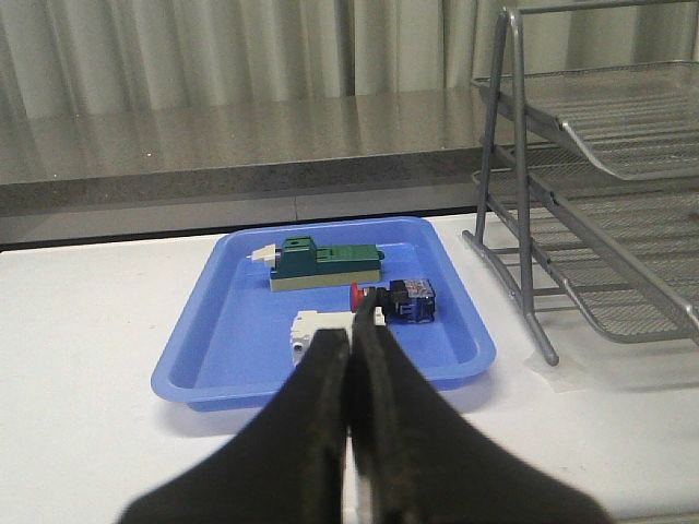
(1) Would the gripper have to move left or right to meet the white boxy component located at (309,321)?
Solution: Left
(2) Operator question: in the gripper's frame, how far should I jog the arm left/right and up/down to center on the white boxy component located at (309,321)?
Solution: Left by 3 centimeters, then down by 15 centimeters
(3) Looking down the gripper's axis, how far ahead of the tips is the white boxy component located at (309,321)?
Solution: 29 centimeters
